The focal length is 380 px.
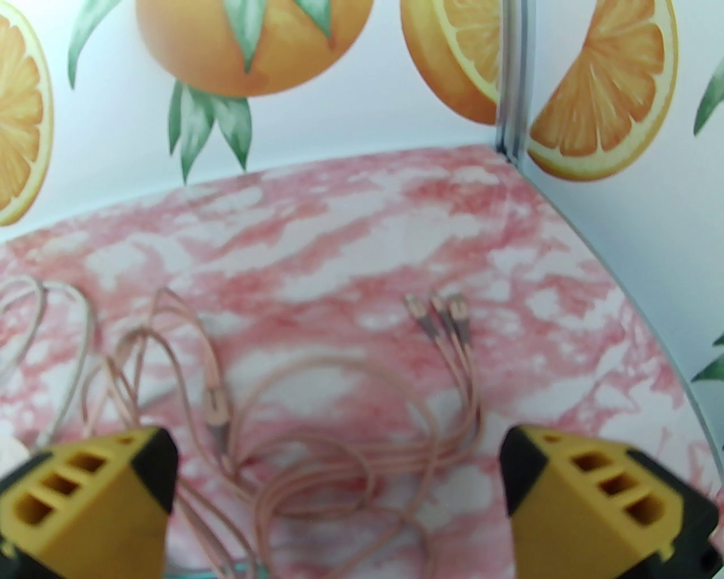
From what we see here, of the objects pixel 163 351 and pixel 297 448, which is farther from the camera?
pixel 163 351

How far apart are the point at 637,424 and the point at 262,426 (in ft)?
0.729

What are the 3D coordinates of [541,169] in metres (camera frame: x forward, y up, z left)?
(0.416, 0.134, -0.257)

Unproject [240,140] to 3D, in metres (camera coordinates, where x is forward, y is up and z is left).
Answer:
(0.419, 0.159, 0.118)

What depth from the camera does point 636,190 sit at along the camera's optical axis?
0.257 meters

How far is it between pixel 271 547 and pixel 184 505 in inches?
2.00

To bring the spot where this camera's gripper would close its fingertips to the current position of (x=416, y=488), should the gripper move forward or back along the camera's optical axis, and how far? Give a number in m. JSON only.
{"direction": "forward", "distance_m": 0.066}

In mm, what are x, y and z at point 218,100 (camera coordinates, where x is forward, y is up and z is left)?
(382, 199, 139)

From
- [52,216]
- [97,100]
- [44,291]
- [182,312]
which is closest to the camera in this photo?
[182,312]

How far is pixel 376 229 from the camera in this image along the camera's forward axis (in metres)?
0.309

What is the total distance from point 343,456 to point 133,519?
125 millimetres

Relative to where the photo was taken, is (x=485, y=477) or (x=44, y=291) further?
(x=44, y=291)

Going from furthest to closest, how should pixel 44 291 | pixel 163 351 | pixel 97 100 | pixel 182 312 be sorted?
pixel 97 100 → pixel 44 291 → pixel 182 312 → pixel 163 351

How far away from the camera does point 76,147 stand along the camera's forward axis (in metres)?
0.374

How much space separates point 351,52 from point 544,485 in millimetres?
426

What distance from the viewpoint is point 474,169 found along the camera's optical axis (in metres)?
0.374

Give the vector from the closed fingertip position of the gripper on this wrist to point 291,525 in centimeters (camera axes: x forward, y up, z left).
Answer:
(5.7, -6.9, 2.5)

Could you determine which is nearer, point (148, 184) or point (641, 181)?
point (641, 181)

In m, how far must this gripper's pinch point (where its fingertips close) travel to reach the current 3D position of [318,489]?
0.090

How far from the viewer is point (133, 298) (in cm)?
27.2

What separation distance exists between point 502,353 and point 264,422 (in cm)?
14.3

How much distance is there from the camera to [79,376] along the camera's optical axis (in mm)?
215

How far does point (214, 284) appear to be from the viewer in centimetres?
27.5

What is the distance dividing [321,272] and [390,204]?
4.09 inches

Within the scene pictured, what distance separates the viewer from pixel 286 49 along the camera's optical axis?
1.169 ft

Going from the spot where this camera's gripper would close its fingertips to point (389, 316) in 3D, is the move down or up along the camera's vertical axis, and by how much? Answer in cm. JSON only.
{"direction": "up", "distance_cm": 2.2}

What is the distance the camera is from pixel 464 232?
0.297 metres
